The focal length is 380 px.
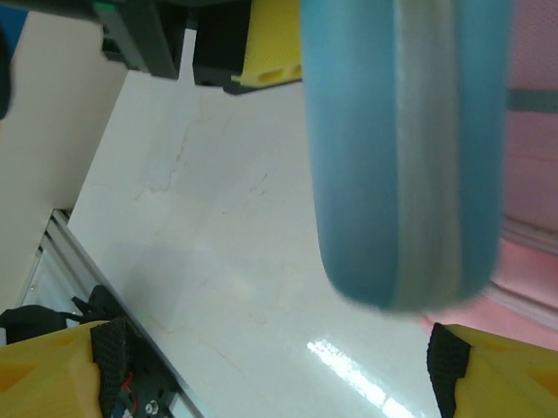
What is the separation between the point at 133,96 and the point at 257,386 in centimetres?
43.0

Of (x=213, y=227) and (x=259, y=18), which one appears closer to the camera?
(x=259, y=18)

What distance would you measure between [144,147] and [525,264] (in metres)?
0.46

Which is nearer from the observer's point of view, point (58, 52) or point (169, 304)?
point (169, 304)

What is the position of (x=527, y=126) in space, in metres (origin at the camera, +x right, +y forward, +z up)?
(0.106, 0.163, 0.035)

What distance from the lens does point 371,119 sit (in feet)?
0.29

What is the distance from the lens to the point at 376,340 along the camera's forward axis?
0.924 ft

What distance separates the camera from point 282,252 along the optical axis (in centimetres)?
34.5

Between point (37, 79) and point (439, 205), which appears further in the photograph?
point (37, 79)

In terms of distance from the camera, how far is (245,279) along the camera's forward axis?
36.5 cm

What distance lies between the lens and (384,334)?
27.9 centimetres

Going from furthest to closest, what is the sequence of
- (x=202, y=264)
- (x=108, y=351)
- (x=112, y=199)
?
(x=112, y=199) > (x=202, y=264) > (x=108, y=351)

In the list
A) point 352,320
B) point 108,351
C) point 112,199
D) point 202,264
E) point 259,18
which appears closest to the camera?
point 108,351

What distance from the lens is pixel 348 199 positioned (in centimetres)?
9.6

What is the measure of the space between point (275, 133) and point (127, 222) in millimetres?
252

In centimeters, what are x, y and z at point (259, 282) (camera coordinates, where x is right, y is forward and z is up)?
(-1.8, 35.4, -6.8)

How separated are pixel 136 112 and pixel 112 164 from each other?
0.276ft

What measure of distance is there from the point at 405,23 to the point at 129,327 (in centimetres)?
45.4

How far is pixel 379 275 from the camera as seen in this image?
0.317 ft

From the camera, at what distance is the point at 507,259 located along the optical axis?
16.0 cm

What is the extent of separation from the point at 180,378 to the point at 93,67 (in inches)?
18.72

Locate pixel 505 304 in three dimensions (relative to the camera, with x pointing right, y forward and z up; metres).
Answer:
(0.096, 0.162, -0.040)

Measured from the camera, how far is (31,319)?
357 millimetres
